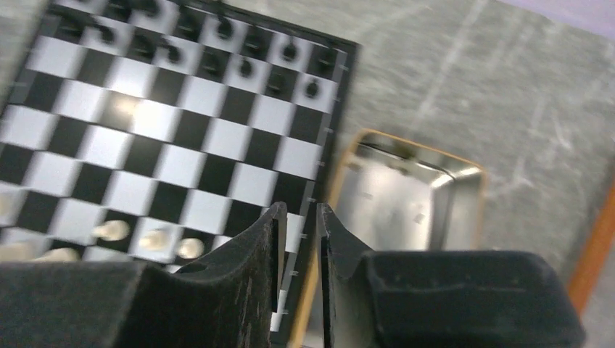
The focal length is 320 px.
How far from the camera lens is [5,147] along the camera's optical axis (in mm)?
253

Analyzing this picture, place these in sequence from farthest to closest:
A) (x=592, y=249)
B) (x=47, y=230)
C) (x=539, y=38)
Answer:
(x=539, y=38) > (x=592, y=249) > (x=47, y=230)

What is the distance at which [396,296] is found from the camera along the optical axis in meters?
0.033

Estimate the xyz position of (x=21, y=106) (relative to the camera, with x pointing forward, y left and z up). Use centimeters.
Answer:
(26.0, 24.3, 5.5)

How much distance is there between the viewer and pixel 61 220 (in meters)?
0.249

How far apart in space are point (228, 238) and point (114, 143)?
0.125 meters

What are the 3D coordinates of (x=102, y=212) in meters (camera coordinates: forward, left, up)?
(0.253, 0.171, -0.032)

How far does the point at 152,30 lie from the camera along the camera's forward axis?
282 mm

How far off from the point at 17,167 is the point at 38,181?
0.069 feet

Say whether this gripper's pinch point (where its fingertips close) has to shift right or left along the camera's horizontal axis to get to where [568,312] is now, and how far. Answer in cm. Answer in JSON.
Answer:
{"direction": "right", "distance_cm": 3.1}

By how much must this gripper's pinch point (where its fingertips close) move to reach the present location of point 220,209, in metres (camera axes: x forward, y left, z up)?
(0.115, 0.072, -0.012)

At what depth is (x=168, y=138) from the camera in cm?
26.8

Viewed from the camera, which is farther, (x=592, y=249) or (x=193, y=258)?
(x=592, y=249)

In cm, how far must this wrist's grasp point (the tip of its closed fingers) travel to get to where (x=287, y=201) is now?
12.5

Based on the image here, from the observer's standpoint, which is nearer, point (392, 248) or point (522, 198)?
point (392, 248)

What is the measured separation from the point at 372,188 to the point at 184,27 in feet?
0.740

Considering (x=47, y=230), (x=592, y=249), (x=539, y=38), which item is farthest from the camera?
(x=539, y=38)

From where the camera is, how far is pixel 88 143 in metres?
0.260

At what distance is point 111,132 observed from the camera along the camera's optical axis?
0.866 feet

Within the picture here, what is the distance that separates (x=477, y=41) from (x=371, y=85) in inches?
5.26

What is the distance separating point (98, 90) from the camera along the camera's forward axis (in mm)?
268

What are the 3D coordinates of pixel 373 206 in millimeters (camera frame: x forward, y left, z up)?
(295, -56, -32)

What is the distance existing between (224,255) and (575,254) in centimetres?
37.1

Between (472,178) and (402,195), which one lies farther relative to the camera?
(402,195)

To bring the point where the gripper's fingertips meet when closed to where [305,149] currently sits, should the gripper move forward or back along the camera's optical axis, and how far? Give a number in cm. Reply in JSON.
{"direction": "forward", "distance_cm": 13.3}

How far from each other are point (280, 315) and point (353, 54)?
244 millimetres

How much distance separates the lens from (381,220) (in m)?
0.294
